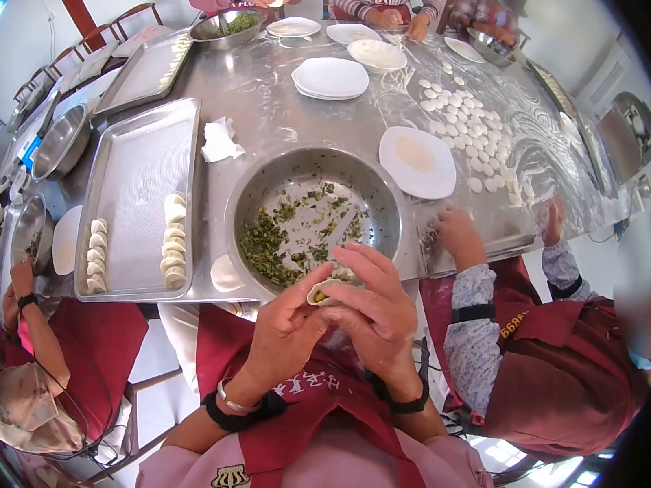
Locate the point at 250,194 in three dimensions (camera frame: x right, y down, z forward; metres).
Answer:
(-0.127, -0.085, 0.408)

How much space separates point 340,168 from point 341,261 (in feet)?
0.870

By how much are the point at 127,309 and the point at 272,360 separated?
0.709 m

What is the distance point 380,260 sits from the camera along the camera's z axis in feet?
0.811

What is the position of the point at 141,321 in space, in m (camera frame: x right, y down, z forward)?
(-0.623, 0.278, 0.660)

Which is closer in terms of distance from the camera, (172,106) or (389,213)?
(389,213)

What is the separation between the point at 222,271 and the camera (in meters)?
0.426

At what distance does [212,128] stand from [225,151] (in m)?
0.074

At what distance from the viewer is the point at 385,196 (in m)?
0.419

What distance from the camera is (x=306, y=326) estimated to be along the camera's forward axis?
24.0 centimetres

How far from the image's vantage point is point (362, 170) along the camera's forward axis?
43.2 cm

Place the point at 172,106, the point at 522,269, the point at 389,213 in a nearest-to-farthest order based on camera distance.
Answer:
the point at 389,213, the point at 172,106, the point at 522,269

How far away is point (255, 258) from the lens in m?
0.389

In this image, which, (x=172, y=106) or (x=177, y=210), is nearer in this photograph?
(x=177, y=210)

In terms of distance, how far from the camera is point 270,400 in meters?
0.274

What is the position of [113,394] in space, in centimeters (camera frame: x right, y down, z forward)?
(-58.7, 44.7, 41.6)

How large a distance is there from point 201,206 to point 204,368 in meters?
0.356

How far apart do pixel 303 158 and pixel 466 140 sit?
1.524 feet

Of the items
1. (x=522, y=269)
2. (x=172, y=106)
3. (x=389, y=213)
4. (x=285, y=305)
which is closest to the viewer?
(x=285, y=305)

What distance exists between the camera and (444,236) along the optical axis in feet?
1.390

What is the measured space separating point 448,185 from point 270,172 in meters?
0.380

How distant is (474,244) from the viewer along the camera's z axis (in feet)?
1.204
